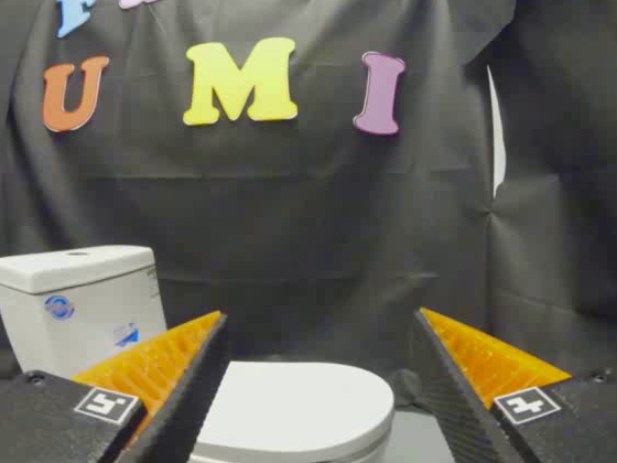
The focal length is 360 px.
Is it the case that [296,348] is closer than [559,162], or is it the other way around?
[559,162]

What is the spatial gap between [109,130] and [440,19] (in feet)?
4.13

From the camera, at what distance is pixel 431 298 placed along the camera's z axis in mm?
1124

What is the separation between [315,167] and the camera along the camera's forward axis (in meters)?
1.10

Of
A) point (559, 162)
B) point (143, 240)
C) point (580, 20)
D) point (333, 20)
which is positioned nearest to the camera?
point (580, 20)

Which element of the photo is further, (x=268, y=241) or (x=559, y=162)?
(x=268, y=241)

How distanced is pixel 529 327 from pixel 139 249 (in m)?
0.96

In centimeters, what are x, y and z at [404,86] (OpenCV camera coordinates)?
(31.1, -52.8, 102.3)

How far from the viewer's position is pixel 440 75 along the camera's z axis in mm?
974

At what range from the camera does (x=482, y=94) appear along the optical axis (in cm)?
89.7

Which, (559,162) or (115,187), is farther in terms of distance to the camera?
(115,187)

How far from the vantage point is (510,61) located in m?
0.68

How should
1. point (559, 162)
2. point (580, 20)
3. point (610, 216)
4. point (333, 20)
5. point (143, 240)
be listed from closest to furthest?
point (580, 20)
point (610, 216)
point (559, 162)
point (333, 20)
point (143, 240)

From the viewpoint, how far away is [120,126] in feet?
3.52

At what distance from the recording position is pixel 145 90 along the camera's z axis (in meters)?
1.05

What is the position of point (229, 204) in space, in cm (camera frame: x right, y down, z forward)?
(-25.7, -9.6, 113.8)

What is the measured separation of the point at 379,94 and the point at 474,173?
41.5cm

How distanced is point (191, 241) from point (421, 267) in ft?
2.53

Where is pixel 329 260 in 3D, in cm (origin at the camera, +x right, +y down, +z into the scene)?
(7.0, 11.2, 117.1)

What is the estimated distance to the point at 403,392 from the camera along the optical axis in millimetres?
1150

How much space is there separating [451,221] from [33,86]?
67.22 inches

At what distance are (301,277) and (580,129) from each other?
95.0 centimetres

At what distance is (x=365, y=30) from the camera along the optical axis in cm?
99.7
